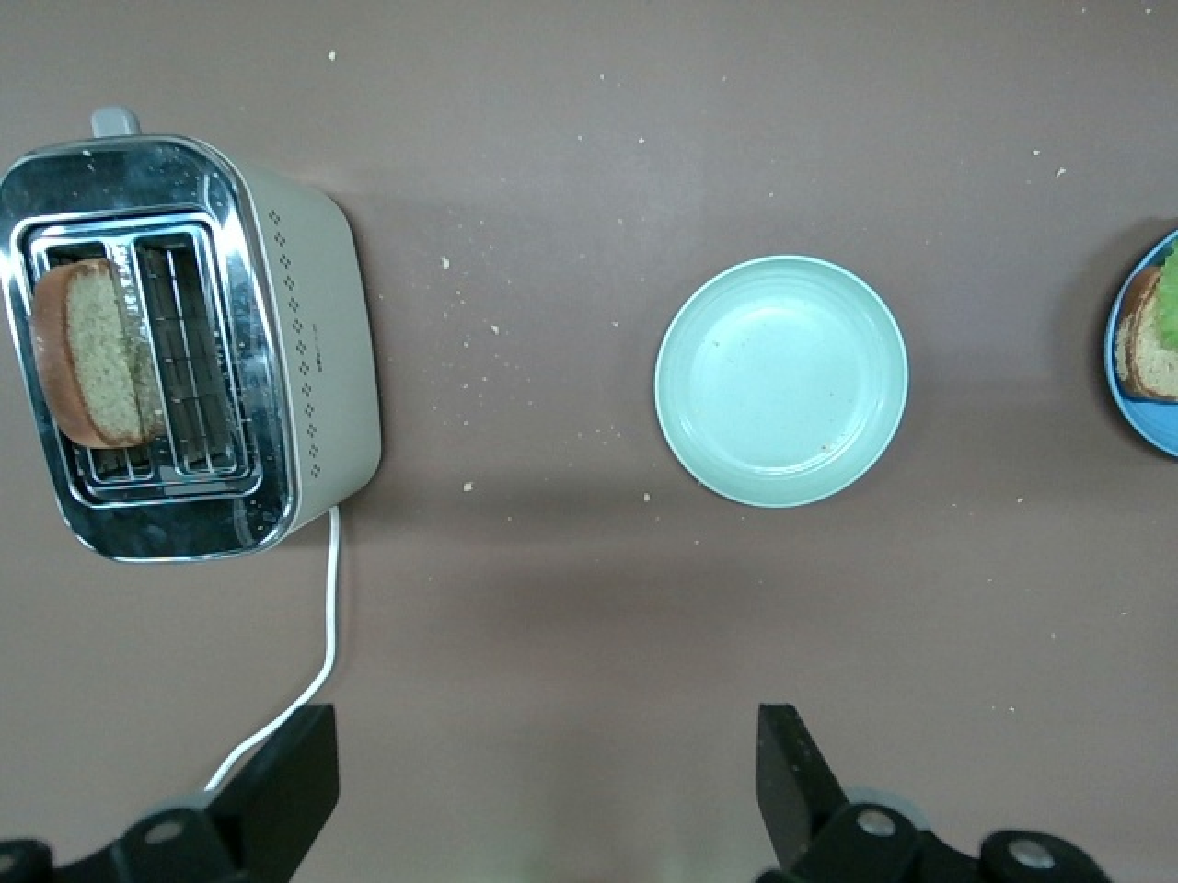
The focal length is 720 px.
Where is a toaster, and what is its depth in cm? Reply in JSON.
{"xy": [230, 256], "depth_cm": 39.9}
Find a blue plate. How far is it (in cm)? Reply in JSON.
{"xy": [783, 363], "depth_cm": 57.3}
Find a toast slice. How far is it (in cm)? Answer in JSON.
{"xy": [96, 368], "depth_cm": 38.0}
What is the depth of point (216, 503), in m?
0.42
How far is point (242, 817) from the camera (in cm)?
11.3
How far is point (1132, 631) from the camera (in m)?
0.61
